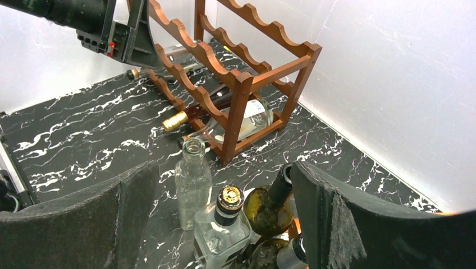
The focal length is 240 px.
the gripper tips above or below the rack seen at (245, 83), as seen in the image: below
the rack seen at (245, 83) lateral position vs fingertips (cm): right: 2.3
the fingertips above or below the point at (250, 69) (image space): below
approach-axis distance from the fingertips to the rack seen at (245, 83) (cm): 25.0
